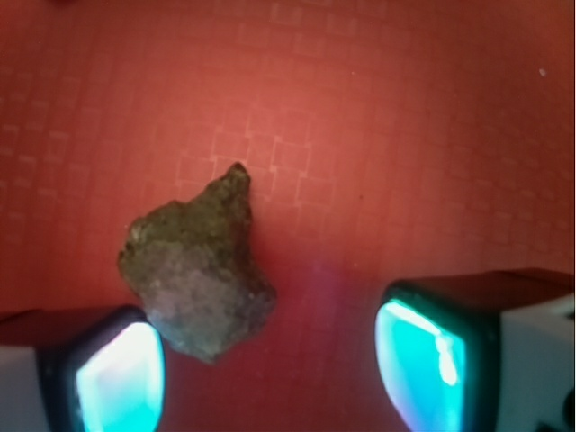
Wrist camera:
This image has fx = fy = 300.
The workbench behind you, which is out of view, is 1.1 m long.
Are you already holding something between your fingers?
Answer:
No, your fingers are open and nothing is gripped between them.
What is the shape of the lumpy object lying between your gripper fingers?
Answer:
Irregular, with a pointed tip
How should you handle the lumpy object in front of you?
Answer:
Close your fingers slowly around its wider part and grip it gently, since its surface is uneven.
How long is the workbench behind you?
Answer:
1.1 m
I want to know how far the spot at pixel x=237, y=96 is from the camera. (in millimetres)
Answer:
82
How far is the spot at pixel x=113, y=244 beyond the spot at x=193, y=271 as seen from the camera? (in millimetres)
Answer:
26
